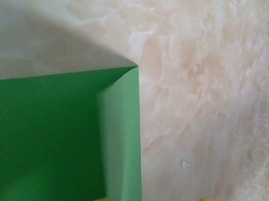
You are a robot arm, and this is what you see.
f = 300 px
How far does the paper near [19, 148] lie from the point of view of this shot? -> The camera is 10.9 centimetres from the paper near [19, 148].
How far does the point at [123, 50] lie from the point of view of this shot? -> The camera is 14.9 centimetres from the point at [123, 50].
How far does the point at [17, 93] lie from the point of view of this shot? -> The camera is 10.7 centimetres from the point at [17, 93].
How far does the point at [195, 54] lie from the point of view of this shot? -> The camera is 21.2 centimetres from the point at [195, 54].
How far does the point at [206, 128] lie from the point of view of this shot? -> The camera is 23.8 centimetres from the point at [206, 128].
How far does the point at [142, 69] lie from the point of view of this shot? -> The camera is 16.3 centimetres from the point at [142, 69].
